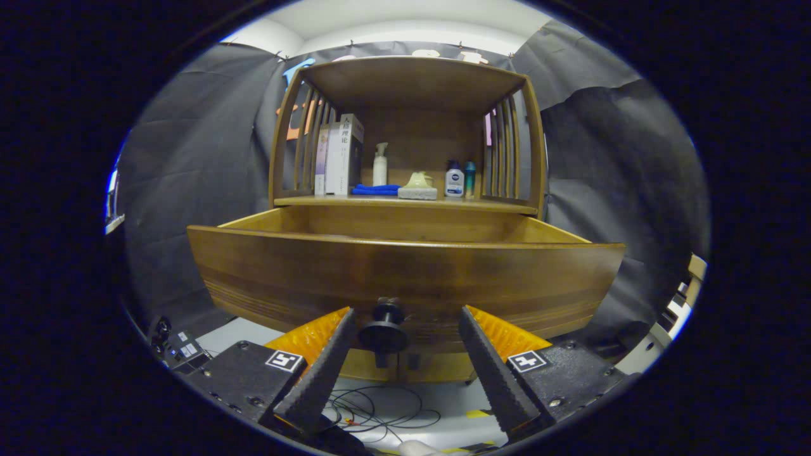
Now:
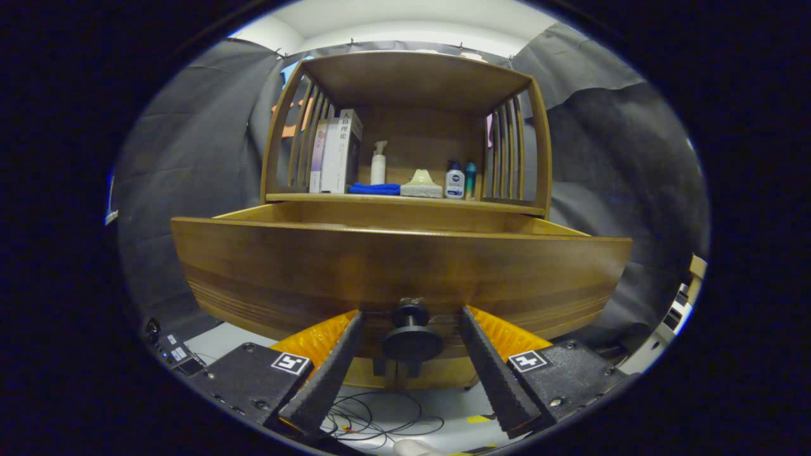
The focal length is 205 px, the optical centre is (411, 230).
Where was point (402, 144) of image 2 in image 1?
[403, 145]
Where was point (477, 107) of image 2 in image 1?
[475, 107]
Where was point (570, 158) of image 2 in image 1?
[571, 155]
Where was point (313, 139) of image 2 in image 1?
[316, 143]
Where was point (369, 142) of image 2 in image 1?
[371, 144]
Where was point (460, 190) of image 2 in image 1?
[459, 188]
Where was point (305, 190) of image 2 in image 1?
[311, 193]
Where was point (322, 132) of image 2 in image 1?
[324, 136]
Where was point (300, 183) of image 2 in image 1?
[305, 186]
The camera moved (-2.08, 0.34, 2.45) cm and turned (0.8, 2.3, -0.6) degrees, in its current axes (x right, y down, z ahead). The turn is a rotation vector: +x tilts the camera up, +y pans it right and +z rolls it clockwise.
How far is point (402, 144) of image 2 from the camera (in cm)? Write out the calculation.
Same point in image 1: (403, 145)
Lens distortion: too large to triangulate
Depth by eye ≈ 63.3 cm
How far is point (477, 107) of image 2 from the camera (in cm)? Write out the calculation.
Same point in image 1: (475, 107)
Lens distortion: too large to triangulate
Depth by eye ≈ 54.1 cm
